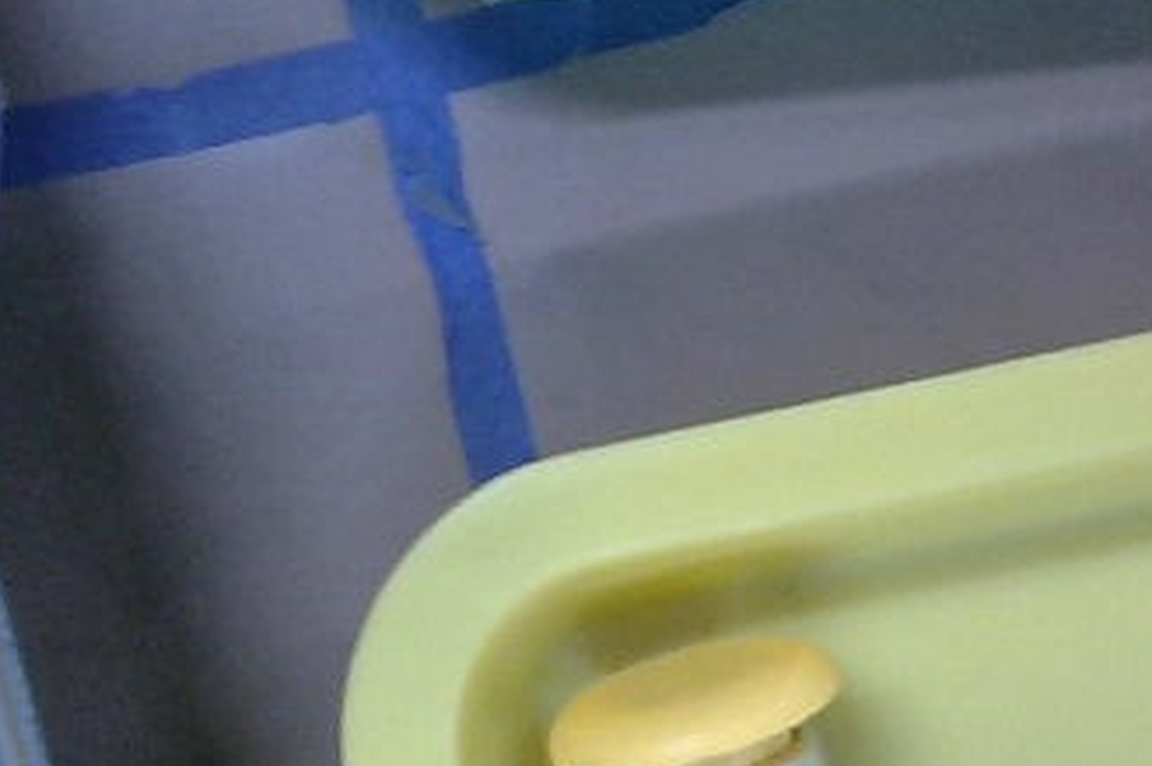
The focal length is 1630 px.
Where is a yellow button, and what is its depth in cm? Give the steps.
Pixel: (698, 704)
Endpoints: (550, 733), (840, 680)
Size in pixels = sqrt((840 - 550)^2 + (733 - 680)^2) = 295 px
Actual size: about 3.8 cm
Distance from the camera = focal length * actual size / size in pixels = 1630 * 3.8 / 295 = 21.0 cm
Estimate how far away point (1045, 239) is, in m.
0.23
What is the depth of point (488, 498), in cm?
19.8
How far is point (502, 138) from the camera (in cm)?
22.1
